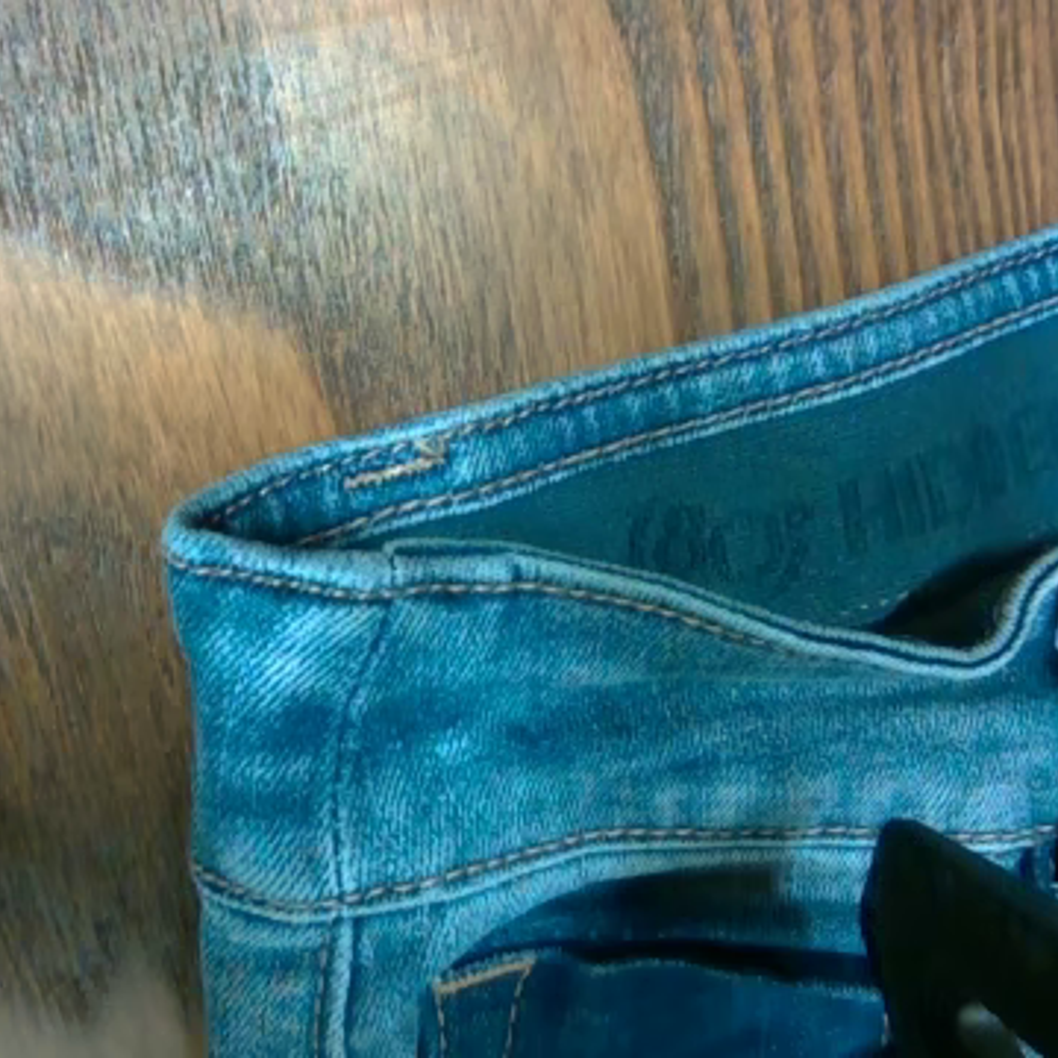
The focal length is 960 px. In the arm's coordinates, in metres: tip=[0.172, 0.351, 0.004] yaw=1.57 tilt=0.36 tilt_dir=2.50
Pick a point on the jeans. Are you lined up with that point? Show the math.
Jeans: pixel (889, 559)
Where the gripper would land: (395, 839)
Error right in the image: about 0.067 m
Error up in the image: about 0.026 m
Image right, in the arm's axes = (cos(yaw), sin(yaw)) = (cos(1.57), sin(1.57)) = (0.001, 1.000)
Image up, in the arm's axes = (-sin(yaw), cos(yaw)) = (-1.000, 0.001)
Move = error right * image right + error up * image up = 0.067 * (0.001, 1.000) + 0.026 * (-1.000, 0.001) = (-0.026, 0.067) m
New position = tip + move = (0.172, 0.351) + (-0.026, 0.067) = (0.146, 0.418) m
Length of the move = sqrt((-0.026)^2 + 0.067^2) = 0.072 m
Lined up (within 0.02 m)? 0.072 >= 0.02, so no
